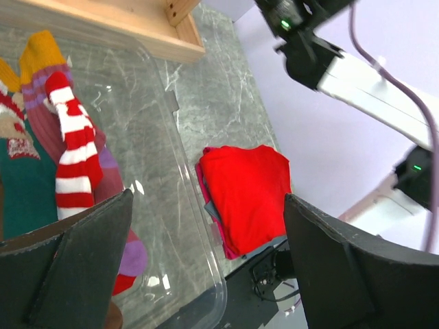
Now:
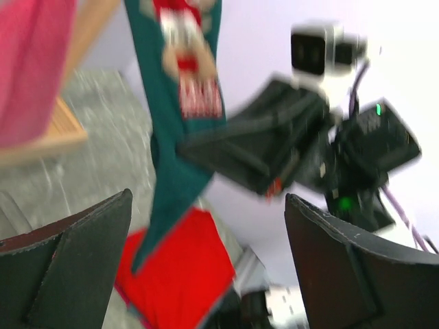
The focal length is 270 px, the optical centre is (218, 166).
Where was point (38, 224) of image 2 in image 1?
[155, 107]
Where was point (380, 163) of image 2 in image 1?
out of view
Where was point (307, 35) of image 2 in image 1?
moved
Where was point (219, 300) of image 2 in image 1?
[281, 238]
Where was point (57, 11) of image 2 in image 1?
out of view
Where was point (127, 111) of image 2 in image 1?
[233, 53]
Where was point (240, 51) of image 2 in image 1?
[362, 11]
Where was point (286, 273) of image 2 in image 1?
hidden
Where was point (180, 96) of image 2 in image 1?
out of view
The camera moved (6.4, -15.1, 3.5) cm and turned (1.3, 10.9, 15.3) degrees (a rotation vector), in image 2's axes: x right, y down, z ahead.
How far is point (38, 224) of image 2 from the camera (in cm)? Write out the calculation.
In image 1: (155, 107)
Lens distortion: small
Without the rotation = (155, 107) rotated by (-1.3, -10.9, -15.3) degrees = (85, 136)
Disparity in y = 136 - 224 = -88 px
Pixels from centre = 136 - 166 = -30 px
Depth = (focal length · move down - pixels from centre · move ahead) / disparity = (270 · (-15.1) - (-30) · 3.5) / (-88) = (-4077 - (-105)) / (-88) = -3972 / (-88) = 45.1 cm
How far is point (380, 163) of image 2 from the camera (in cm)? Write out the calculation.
In image 1: out of view, so can't triangulate
Estimated depth ≈ 25.9 cm
